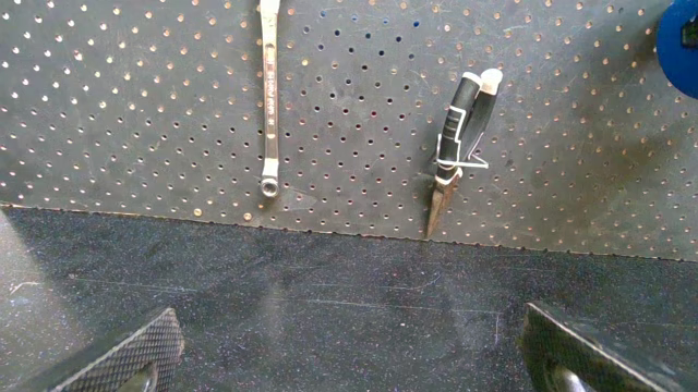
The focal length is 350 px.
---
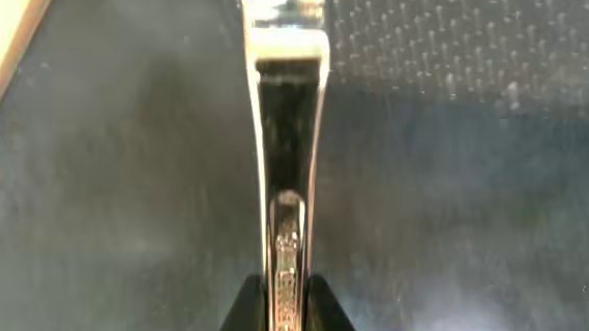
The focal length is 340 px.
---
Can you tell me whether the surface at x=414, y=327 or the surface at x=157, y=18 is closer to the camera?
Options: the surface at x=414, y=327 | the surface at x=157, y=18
the surface at x=414, y=327
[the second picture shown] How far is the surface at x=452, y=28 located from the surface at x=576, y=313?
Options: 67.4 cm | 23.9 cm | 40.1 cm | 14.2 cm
23.9 cm
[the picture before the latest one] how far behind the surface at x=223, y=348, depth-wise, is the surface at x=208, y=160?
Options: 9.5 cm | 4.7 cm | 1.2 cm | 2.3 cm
9.5 cm
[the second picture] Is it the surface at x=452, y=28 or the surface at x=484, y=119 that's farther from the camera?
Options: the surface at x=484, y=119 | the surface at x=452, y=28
the surface at x=484, y=119
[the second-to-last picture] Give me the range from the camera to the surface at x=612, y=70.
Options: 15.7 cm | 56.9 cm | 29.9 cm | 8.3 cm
29.9 cm
